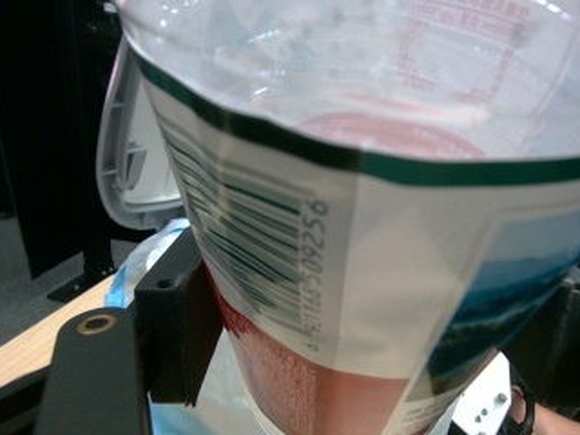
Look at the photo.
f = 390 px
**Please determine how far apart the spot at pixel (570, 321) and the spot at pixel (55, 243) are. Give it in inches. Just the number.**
68.7

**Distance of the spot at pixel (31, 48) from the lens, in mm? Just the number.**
1291

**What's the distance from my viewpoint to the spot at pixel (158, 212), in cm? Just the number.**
28.7

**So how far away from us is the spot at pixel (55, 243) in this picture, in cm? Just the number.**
153.5

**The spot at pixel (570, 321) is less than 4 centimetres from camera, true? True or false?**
False.

